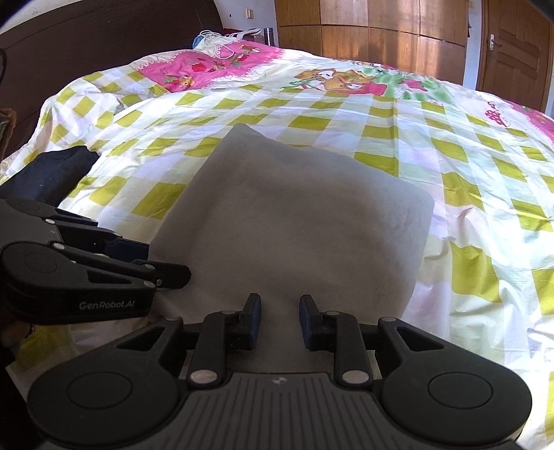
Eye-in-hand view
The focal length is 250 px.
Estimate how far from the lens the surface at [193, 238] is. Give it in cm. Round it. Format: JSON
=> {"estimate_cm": 18}
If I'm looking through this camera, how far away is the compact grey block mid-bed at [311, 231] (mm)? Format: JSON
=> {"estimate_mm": 176}
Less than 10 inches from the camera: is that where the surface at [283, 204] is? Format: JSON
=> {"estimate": true}
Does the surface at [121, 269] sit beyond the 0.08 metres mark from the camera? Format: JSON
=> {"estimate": true}
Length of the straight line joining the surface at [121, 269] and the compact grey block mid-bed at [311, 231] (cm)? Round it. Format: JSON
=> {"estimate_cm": 12}
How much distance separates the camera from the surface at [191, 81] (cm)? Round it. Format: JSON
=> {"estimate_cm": 71}
